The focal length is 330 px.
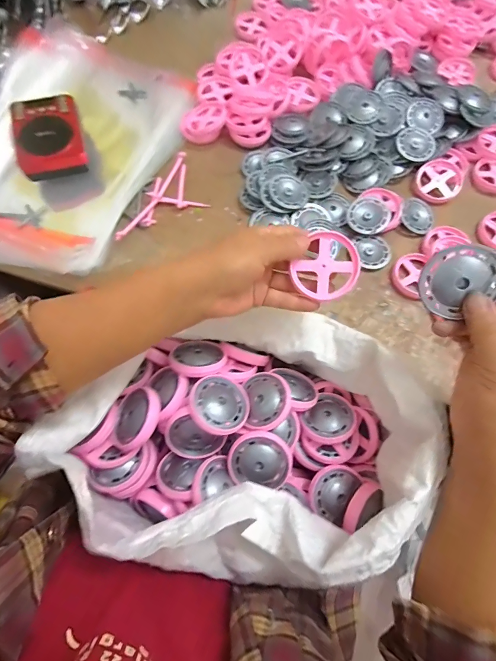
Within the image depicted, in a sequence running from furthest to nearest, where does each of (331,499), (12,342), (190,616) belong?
(331,499)
(190,616)
(12,342)

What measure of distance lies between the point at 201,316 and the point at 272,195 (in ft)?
0.895

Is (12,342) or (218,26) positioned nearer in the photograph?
(12,342)

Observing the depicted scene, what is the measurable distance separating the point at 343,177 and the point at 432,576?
0.495 meters

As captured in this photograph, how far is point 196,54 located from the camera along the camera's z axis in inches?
25.28

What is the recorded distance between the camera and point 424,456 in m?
0.268

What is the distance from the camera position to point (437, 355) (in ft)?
1.343

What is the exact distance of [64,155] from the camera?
453 millimetres

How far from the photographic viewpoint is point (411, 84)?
0.545 metres

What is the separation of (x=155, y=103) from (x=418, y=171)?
0.446m

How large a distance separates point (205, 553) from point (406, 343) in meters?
0.326

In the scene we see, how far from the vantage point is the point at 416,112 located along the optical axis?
514mm

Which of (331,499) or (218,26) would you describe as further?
(218,26)

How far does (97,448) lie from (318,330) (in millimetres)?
271

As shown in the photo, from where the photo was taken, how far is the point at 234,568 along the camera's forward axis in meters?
0.307

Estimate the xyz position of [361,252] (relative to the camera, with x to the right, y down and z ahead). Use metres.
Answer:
(0.160, -0.111, 0.464)

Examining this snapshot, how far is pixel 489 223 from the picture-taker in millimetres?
480

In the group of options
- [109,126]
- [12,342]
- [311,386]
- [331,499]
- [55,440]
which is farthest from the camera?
[109,126]

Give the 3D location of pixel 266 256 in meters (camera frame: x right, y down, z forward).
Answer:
(0.015, -0.060, 0.267)

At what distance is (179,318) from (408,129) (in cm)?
48.9

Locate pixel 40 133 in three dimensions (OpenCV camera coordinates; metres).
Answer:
(-0.279, -0.264, 0.442)

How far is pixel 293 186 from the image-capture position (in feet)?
1.525
